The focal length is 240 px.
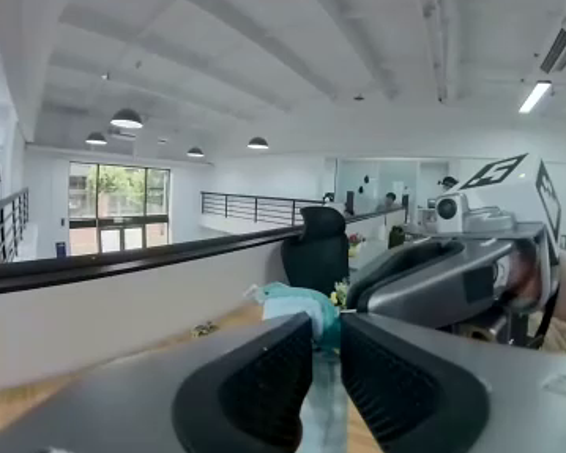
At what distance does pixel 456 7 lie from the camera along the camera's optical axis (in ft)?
5.008

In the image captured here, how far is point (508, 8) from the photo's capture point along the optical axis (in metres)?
1.270

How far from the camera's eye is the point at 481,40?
1.988m

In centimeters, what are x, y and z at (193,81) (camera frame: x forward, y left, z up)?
(463.5, 208.4, 310.9)

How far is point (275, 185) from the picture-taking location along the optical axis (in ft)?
20.610

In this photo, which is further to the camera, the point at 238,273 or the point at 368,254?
the point at 368,254

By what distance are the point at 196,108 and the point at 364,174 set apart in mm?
4784

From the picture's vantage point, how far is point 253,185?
659.0 centimetres

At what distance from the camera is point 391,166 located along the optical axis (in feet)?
16.961

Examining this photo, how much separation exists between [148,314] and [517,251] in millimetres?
839

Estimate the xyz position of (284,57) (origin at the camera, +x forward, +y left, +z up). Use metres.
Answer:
(3.714, 0.071, 3.044)

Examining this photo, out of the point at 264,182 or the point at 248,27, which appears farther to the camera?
the point at 264,182

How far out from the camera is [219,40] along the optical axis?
10.948 ft

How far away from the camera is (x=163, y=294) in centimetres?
72.0

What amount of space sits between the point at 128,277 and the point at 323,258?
2.886 ft

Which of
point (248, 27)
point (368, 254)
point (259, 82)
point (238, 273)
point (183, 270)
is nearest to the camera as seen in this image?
point (183, 270)

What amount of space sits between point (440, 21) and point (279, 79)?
3603mm
